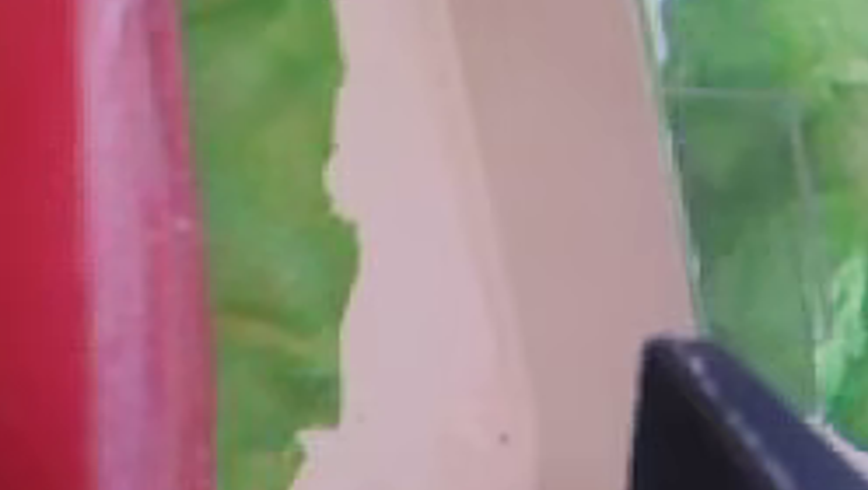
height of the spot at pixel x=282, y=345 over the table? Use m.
It's 0.02 metres up.
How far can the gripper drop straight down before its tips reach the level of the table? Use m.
The tips are 0.06 metres up.
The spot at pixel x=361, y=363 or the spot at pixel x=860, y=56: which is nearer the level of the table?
The spot at pixel x=361, y=363 is lower.
